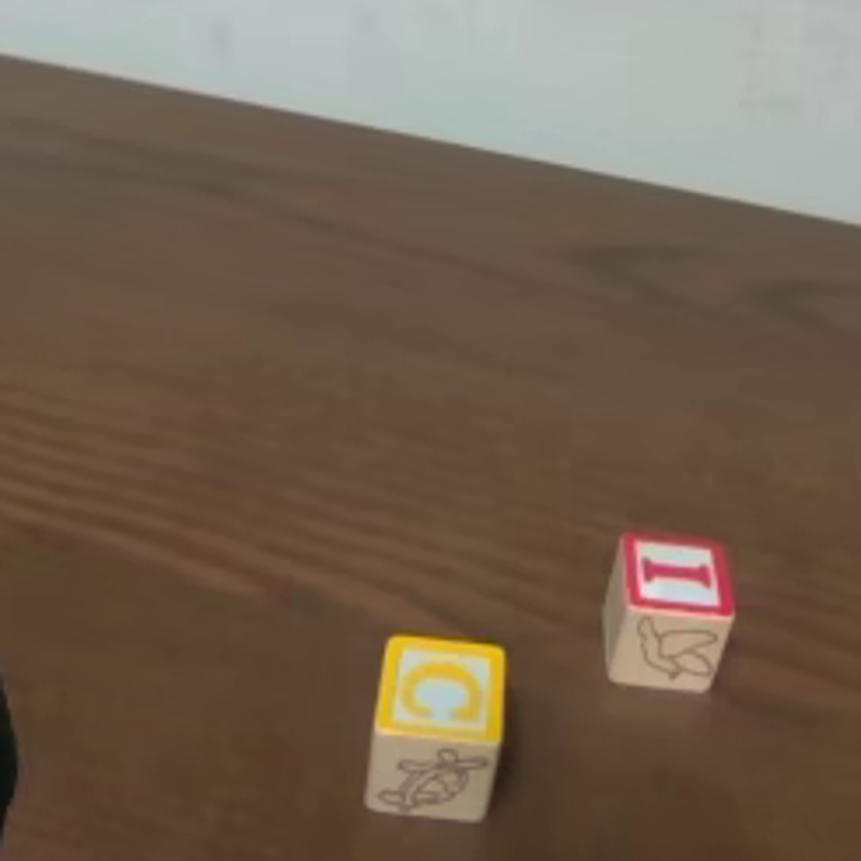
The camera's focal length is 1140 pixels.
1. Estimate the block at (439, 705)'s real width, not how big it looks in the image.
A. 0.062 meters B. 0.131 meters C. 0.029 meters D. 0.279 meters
C.
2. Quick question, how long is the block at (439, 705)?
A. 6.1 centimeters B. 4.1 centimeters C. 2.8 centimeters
B.
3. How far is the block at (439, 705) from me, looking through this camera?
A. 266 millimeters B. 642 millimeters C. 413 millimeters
A.
